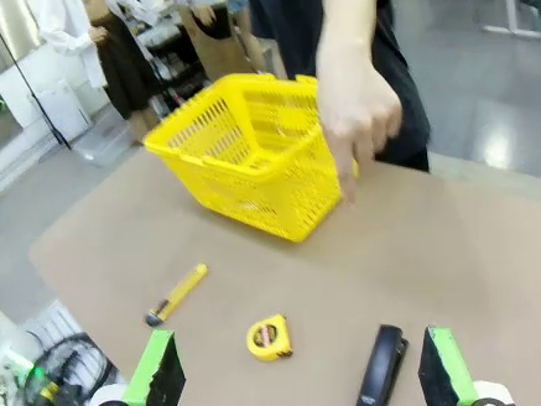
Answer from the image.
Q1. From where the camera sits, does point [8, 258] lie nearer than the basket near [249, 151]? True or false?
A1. False.

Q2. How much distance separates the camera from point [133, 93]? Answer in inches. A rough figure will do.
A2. 94 in.

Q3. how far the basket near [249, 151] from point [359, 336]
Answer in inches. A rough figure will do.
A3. 21 in.

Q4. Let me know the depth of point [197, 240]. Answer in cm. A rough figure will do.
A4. 86 cm.

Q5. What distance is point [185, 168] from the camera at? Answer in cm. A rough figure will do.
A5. 80 cm.

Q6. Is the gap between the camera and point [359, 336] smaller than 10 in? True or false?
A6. False.

